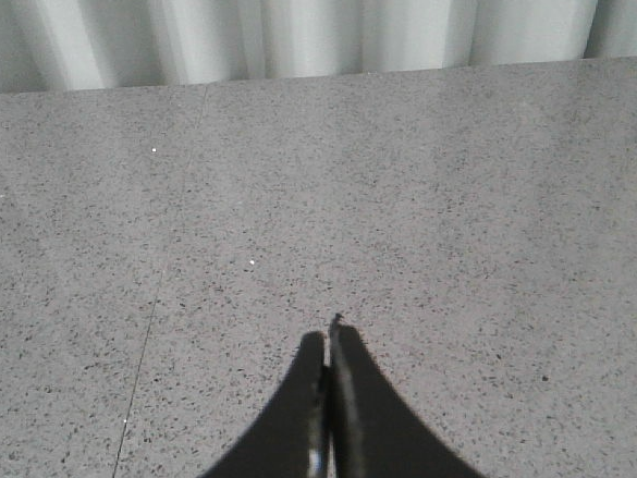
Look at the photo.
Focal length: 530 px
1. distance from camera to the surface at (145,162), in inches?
Roughly 19.5 inches.
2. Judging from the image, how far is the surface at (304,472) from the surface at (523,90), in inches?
I get 23.1 inches.
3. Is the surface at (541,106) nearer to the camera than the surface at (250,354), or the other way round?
It looks like the surface at (250,354) is nearer.
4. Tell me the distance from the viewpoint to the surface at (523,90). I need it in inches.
Estimated at 22.6 inches.
